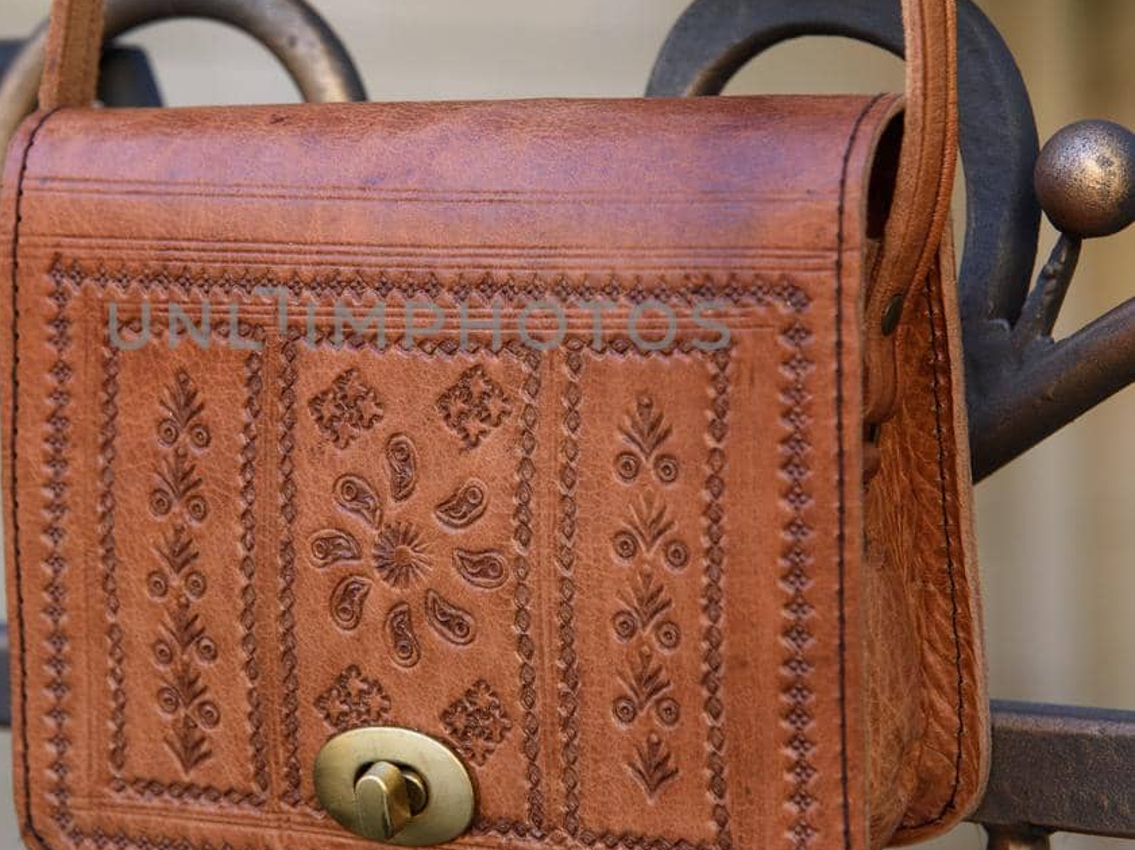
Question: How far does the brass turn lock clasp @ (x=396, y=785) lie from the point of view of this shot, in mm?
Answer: approximately 679 mm

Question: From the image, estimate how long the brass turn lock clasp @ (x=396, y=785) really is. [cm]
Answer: approximately 3.6 cm

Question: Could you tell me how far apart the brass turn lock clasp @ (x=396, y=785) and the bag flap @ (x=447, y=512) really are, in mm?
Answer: approximately 61 mm

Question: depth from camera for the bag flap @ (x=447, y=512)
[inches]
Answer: approximately 26.6 in

